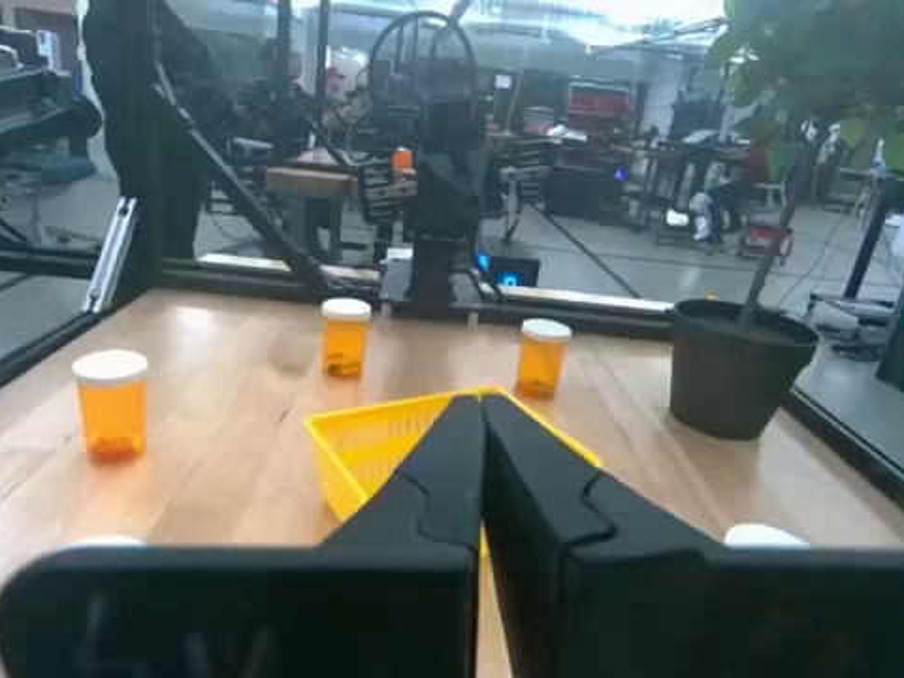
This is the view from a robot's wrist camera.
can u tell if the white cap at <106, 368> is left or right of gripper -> left
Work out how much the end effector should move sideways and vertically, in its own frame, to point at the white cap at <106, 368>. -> 21.4 cm left and 10.4 cm down
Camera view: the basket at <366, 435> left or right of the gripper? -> left
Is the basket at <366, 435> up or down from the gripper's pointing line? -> down
